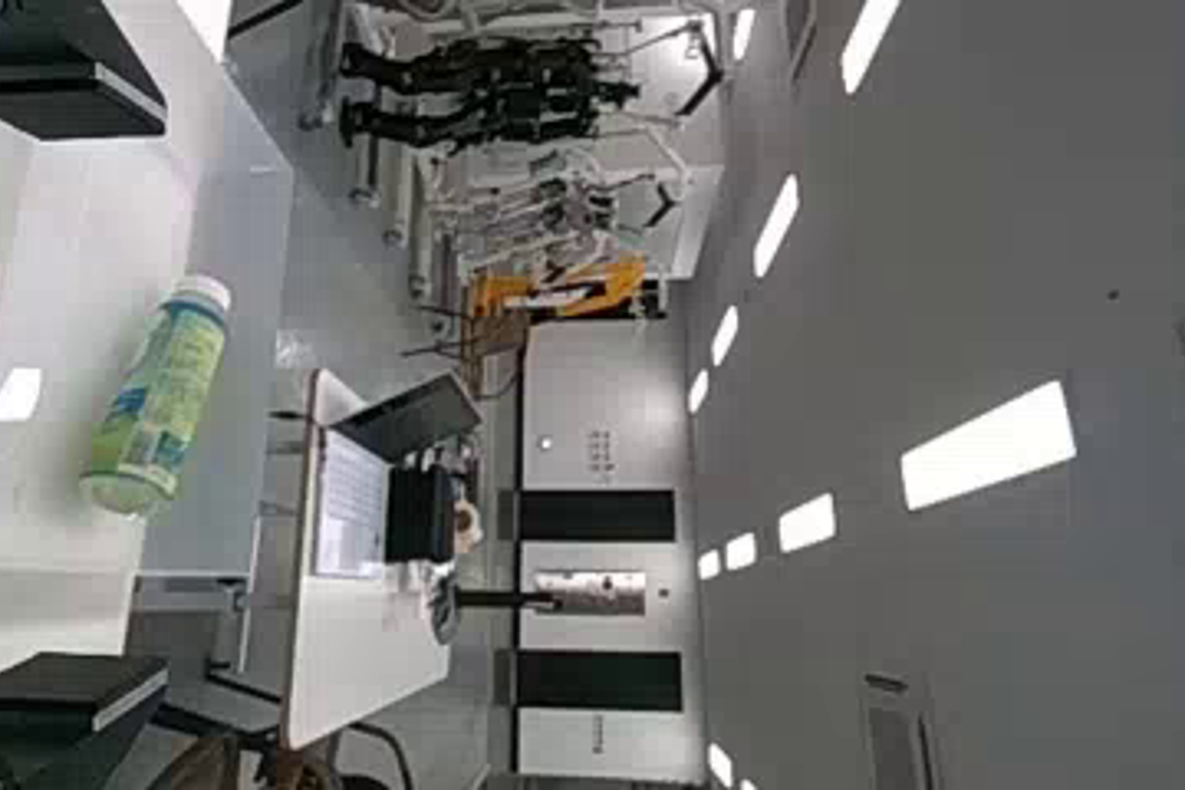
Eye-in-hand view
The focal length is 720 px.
Ignore everything else; how wide is the bottle at column 159, row 396 in centimetres? Tell me briefly.
Answer:
Maybe 5.0 cm.
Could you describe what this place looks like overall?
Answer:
The picture is turned sideways and shows a bright indoor workspace that looks like a robotics lab. A green bottle with a white cap is on a pale table close to the camera, with another cluttered table behind it. Dark and silvery humanoid figures hang from frames in the background, and rectangular lights shine in the grey ceiling.
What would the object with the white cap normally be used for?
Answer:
Holding a drink.
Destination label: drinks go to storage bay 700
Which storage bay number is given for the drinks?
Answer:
The drinks go to storage bay 700.
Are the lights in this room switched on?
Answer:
Yes, they are on.
